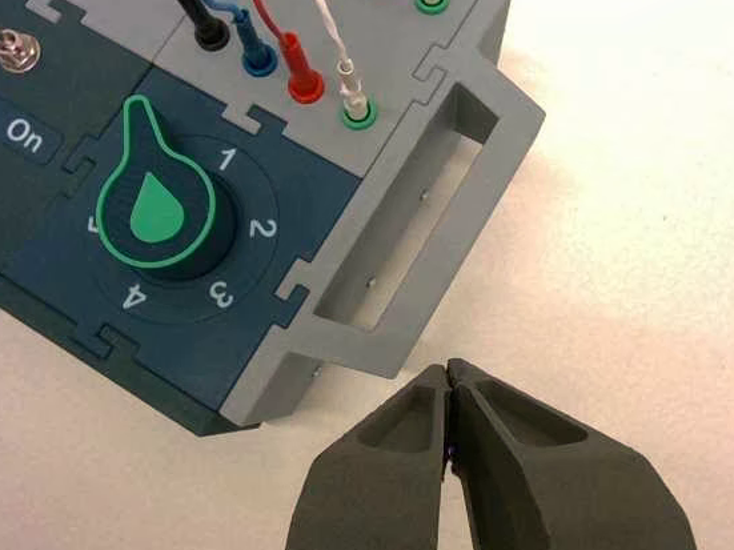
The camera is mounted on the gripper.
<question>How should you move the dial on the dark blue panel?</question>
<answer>Grip it and rotate it gently.</answer>
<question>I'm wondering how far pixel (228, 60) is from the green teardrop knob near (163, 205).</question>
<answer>0.071 m</answer>
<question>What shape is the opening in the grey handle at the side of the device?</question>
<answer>It is a long, roughly rectangular slot.</answer>
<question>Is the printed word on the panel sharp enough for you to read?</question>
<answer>Yes, the word "On" is clear enough to read.</answer>
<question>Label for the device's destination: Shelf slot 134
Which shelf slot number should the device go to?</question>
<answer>Slot 134</answer>
